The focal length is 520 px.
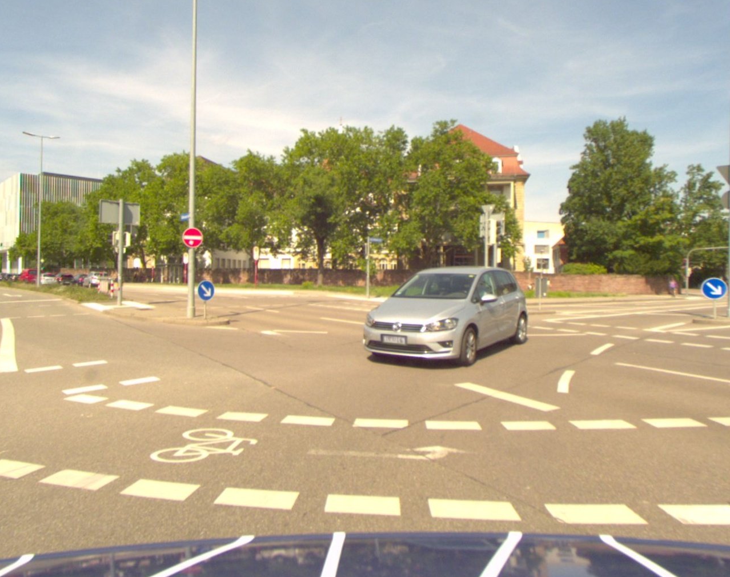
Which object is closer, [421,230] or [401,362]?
[401,362]

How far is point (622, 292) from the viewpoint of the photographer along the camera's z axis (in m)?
50.2

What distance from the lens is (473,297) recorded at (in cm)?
963

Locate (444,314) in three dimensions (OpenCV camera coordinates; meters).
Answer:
(1.29, 0.42, 8.68)

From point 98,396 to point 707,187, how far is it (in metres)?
72.7

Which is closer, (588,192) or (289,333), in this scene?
(289,333)

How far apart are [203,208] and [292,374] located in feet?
191

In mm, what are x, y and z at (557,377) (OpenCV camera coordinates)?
(2862, 1331, 7998)

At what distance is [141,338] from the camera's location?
495 inches

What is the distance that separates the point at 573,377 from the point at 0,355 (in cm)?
1078

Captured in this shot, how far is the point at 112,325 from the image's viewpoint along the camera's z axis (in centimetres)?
1546

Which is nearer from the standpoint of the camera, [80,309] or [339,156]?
[80,309]

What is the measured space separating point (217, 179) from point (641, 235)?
164 ft

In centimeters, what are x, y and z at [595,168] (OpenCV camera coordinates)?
(2883, -1514, 6668)

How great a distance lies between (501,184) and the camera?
70612 millimetres

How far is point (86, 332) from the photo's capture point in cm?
1382

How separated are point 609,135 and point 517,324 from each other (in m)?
66.9

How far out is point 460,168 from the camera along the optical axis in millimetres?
54264

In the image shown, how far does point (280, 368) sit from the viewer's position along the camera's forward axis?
875 centimetres

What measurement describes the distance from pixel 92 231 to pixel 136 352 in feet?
225

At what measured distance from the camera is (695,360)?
9.50 metres

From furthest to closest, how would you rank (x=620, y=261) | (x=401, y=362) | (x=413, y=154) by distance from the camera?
(x=620, y=261) > (x=413, y=154) > (x=401, y=362)

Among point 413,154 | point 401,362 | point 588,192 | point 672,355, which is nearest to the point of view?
point 401,362
